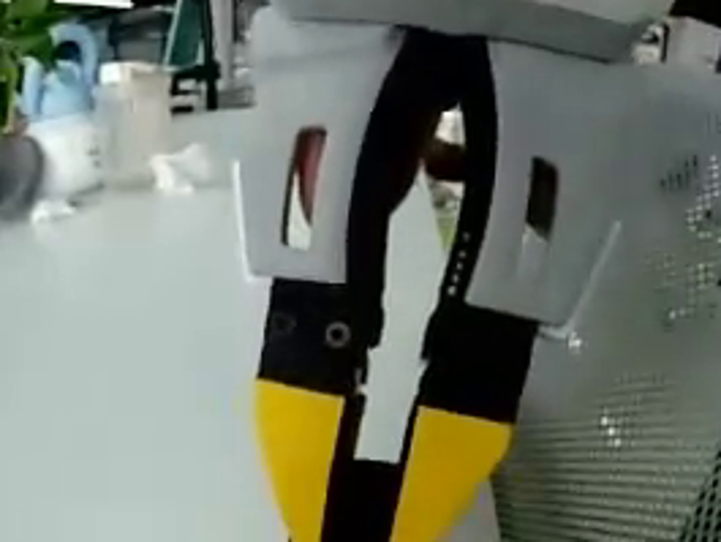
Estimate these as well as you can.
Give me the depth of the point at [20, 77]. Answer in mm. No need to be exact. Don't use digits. five hundred thirty-two millimetres
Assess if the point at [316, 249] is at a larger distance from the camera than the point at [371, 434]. no
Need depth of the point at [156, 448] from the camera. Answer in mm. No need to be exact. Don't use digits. two hundred millimetres
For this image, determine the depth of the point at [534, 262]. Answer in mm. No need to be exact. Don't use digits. one hundred six millimetres
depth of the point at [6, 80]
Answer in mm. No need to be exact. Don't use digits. five hundred twenty-four millimetres
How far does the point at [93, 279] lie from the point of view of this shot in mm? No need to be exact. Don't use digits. three hundred sixty-three millimetres
